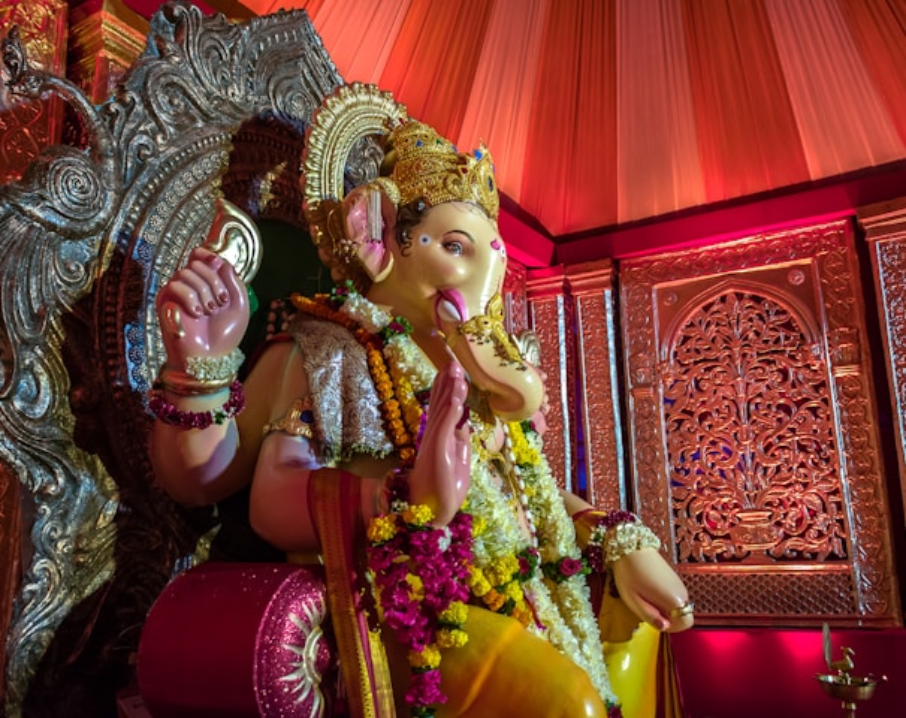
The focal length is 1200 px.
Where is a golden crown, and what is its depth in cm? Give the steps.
Pixel: (402, 157)
Endpoints: (307, 141), (495, 180)
Span in pixels = √((495 − 307)² + (180 − 141)²) = 192 px
Actual span ≈ 50.0 cm
Depth = focal length × actual span / span in pixels = 1200 × 50.0 / 192 = 312.5 cm
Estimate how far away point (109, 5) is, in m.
3.168
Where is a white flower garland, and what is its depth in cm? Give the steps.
Pixel: (504, 521)
Endpoints: (355, 293), (615, 700)
Span in pixels = √((615 − 355)² + (700 − 293)²) = 483 px
Actual span ≈ 113.4 cm
Depth = focal length × actual span / span in pixels = 1200 × 113.4 / 483 = 281.7 cm
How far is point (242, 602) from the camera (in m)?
2.369
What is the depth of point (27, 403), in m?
2.647
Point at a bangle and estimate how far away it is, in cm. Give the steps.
Pixel: (196, 416)
Endpoints: (153, 413), (244, 406)
Span in pixels = √((244 − 153)² + (413 − 406)²) = 91 px
Actual span ≈ 19.1 cm
Depth = focal length × actual span / span in pixels = 1200 × 19.1 / 91 = 251.9 cm
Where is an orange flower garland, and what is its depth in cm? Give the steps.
Pixel: (376, 370)
Endpoints: (325, 293), (414, 458)
Span in pixels = √((414 − 325)² + (458 − 293)²) = 187 px
Actual span ≈ 43.4 cm
Depth = focal length × actual span / span in pixels = 1200 × 43.4 / 187 = 278.5 cm
